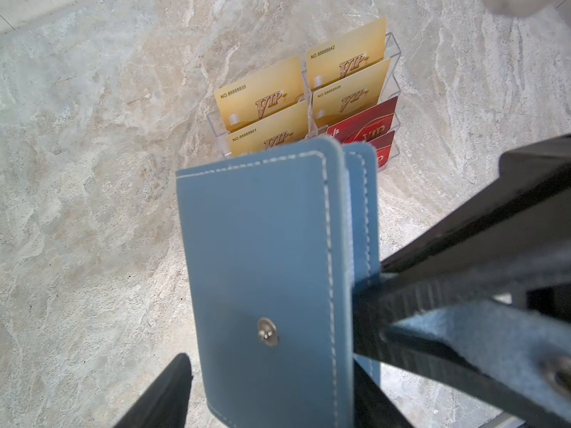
how far away is the slate-blue card holder at [265, 241] from the camera in this shot
Reply in plain English.
The depth of the slate-blue card holder at [265, 241] is 2.9 inches.

how far away is the snap strap at [268, 332] from the camera in this shot
Reply in plain English.
The depth of the snap strap at [268, 332] is 3.1 inches.

how far away is the spot at [19, 266] from the camera in this shot
Reply in plain English.
The depth of the spot at [19, 266] is 10.5 inches.

how far away is the spot at [252, 47] from the camera in this shot
Reply in plain English.
The depth of the spot at [252, 47] is 14.2 inches.

how far away is the spot at [181, 284] from the camera in this shot
Reply in plain English.
The depth of the spot at [181, 284] is 11.1 inches.

how far away is the spot at [256, 259] from the camera in this shot
Reply in plain English.
The depth of the spot at [256, 259] is 3.0 inches.

